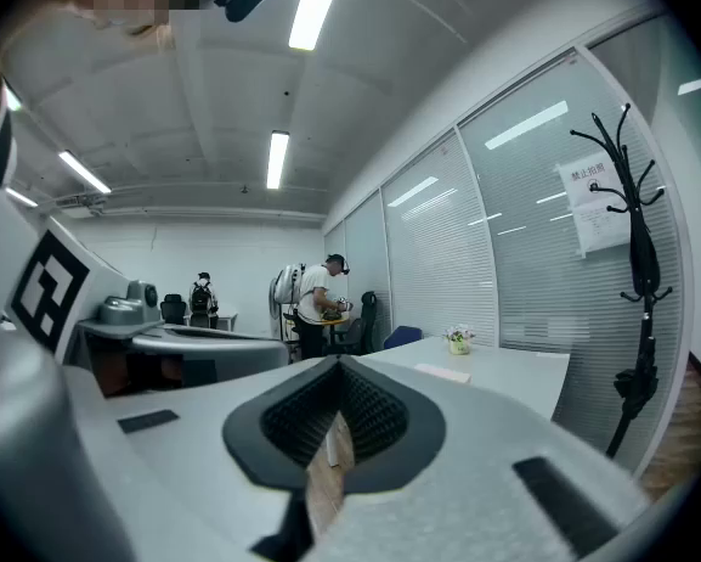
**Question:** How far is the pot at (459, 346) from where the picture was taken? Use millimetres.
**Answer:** ~992 mm

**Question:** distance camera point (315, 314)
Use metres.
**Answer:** ~1.868 m

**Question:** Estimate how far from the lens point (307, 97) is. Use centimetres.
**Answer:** ~171.3 cm

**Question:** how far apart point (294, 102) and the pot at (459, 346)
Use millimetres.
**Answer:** ~3237 mm

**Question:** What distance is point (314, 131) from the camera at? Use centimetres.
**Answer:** ~234.2 cm

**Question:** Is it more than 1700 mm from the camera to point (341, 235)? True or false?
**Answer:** true

